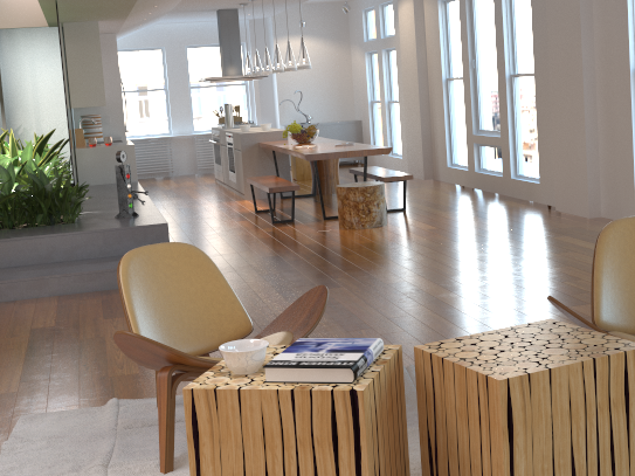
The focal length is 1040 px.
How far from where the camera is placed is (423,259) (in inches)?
310

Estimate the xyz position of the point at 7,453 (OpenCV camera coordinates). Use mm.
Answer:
(-1223, 849, 4234)

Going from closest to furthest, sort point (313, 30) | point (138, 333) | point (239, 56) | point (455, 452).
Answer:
1. point (455, 452)
2. point (138, 333)
3. point (239, 56)
4. point (313, 30)

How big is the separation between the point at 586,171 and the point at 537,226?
73cm

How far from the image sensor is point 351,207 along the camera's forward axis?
31.8 feet

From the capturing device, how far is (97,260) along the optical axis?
26.4 feet

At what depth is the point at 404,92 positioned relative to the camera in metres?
14.4

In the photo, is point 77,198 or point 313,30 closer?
point 77,198

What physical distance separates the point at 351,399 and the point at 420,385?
0.46 metres

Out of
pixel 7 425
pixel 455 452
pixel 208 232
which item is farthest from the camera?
pixel 208 232

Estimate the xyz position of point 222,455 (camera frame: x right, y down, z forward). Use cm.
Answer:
(-27, 63, 308)

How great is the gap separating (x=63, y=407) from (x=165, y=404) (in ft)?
3.61

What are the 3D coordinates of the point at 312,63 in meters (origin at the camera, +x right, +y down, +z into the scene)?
(-0.08, -2.92, 17.30)

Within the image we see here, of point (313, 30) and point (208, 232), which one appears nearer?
point (208, 232)

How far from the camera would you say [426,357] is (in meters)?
3.27

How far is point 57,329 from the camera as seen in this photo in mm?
6444

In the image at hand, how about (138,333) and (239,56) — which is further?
(239,56)

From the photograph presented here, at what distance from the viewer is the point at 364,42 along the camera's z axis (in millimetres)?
16547

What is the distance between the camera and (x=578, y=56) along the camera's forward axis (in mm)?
9172

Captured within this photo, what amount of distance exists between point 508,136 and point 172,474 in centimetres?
809

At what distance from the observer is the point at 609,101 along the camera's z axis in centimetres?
895

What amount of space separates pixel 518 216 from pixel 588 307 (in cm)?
390

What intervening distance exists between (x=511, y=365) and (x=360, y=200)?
21.9 ft
